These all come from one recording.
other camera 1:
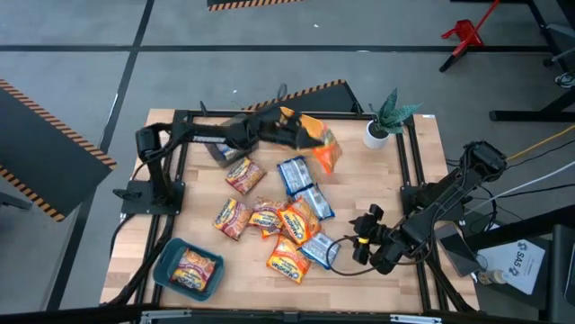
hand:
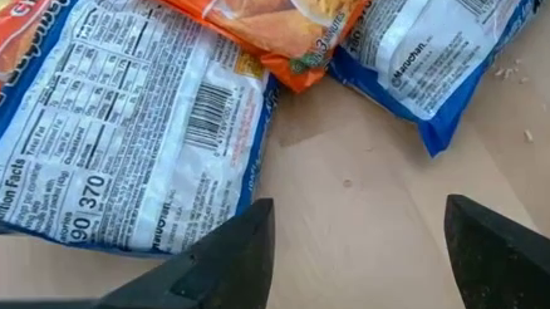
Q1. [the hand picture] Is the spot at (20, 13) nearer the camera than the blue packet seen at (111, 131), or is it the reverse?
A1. The blue packet seen at (111, 131).

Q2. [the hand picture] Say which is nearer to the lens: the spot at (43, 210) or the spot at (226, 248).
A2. The spot at (226, 248).

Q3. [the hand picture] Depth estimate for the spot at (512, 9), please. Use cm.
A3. Approximately 19.3 centimeters.

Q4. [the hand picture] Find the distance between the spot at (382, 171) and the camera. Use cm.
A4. Approximately 19.3 centimeters.

